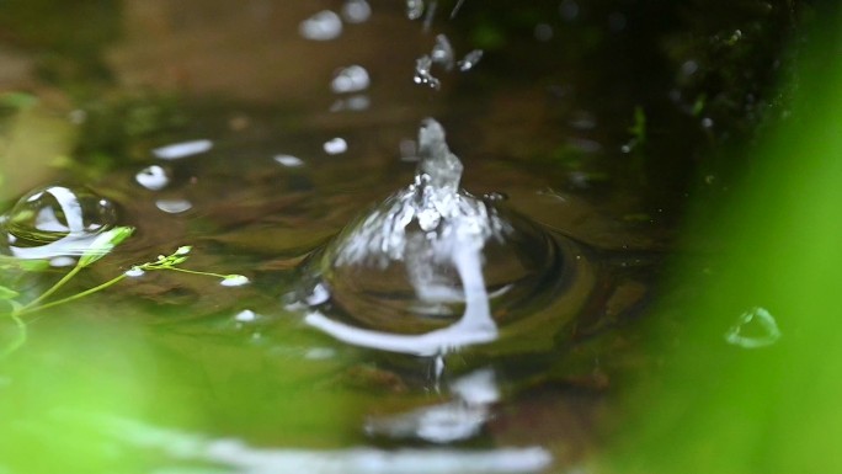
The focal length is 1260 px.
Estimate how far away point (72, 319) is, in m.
0.219
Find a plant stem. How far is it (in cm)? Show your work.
Location: (70, 297)
Opposite edges: (16, 314), (124, 277)
Apparent size = √((124 − 16)² + (314 − 277)²) = 114 px
Real size ≈ 2.0 cm
Depth = focal length × real size / apparent size = 1260 × 2.0 / 114 = 22.1 cm
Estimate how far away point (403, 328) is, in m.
0.219
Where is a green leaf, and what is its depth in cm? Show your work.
Location: (105, 244)
Opposite edges: (78, 264), (132, 227)
Apparent size = √((132 − 78)² + (264 − 227)²) = 65 px
Real size ≈ 1.3 cm
Depth = focal length × real size / apparent size = 1260 × 1.3 / 65 = 25.2 cm
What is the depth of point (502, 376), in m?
0.207
